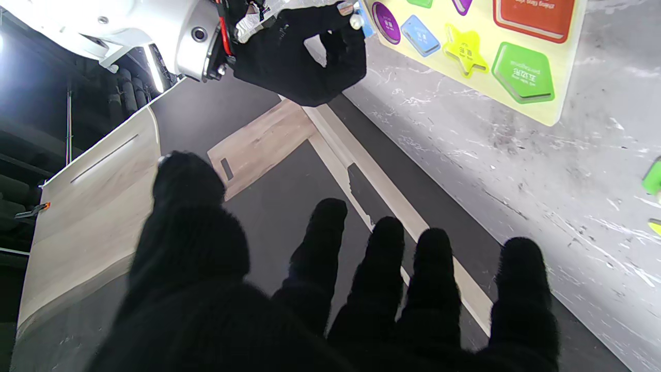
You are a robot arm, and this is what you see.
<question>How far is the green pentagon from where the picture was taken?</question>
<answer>around 19.4 cm</answer>
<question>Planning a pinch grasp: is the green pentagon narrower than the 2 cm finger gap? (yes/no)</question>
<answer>no</answer>
